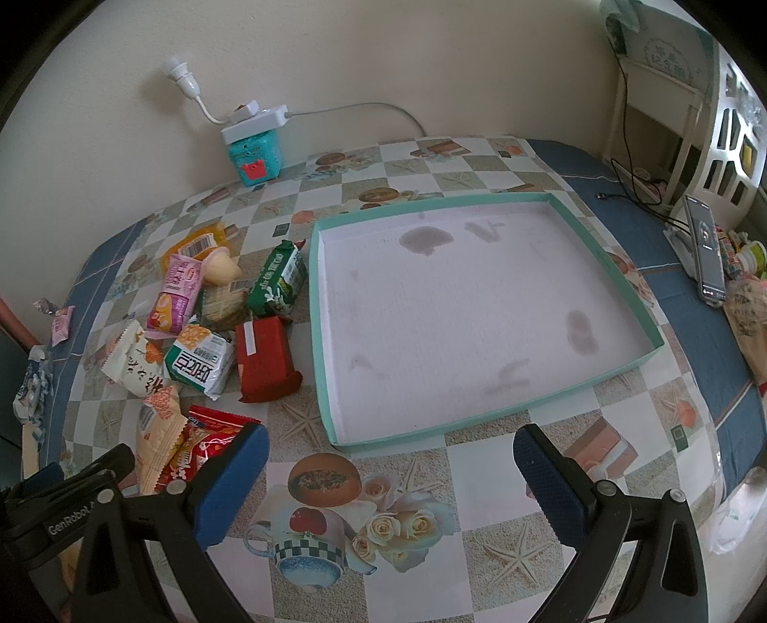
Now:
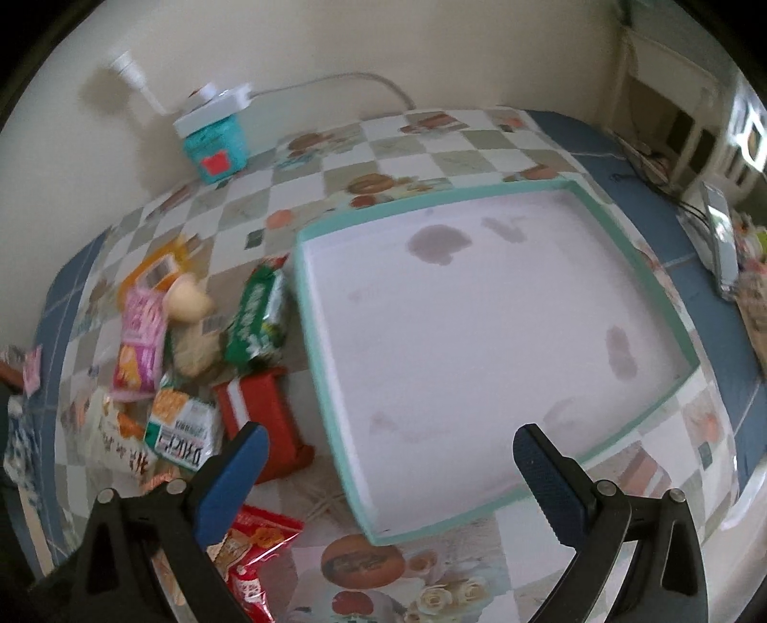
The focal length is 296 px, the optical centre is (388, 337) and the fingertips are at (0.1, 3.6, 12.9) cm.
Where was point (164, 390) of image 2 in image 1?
[192, 324]
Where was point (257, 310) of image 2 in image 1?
[276, 270]
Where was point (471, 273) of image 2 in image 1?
[450, 263]
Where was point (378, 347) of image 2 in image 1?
[366, 309]
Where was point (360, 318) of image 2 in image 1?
[354, 288]
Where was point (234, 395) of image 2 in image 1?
[247, 330]
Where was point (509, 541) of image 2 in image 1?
[460, 478]
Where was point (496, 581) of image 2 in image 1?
[445, 519]
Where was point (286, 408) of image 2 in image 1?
[286, 345]
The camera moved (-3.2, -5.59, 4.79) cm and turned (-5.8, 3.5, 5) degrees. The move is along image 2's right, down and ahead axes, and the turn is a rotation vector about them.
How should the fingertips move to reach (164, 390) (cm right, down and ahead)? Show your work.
In image 1: (192, 324)
Lens distortion: too large to triangulate
Estimated depth ≈ 16.9 cm
Right of the camera ≈ -16.5 cm
Down from the camera ≈ 3.9 cm
From the fingertips = (right, down, depth) - fingertips = (-16.5, 3.9, 16.9) - (0.1, 3.6, 12.9) = (-16.6, 0.3, 4.0) cm
Between the fingers? no
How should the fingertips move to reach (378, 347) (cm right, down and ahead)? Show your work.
In image 1: (366, 309)
Lens distortion: small
Without the rotation = (366, 309) rotated by (5.8, -3.5, -5) degrees = (344, 281)
Disparity in y = 281 - 347 = -66 px
Pixels from centre = 281 - 337 = -56 px
Depth = (focal length · move down - pixels from centre · move ahead) / disparity = (296 · (-5.59) - (-56) · 4.79) / (-66) = (-1654.64 - (-268.24)) / (-66) = -1386.4 / (-66) = 21.0 cm
Right of the camera = (x - centre x) · depth / focal length = (378 - 388) · 21.0 / 296 = -0.7 cm
Down from the camera = (y - centre y) · depth / focal length = (347 - 337) · 21.0 / 296 = 0.7 cm
From the fingertips = (right, down, depth) - fingertips = (-0.7, 0.7, 21.0) - (0.1, 3.6, 12.9) = (-0.8, -2.9, 8.1) cm
Between the fingers? no
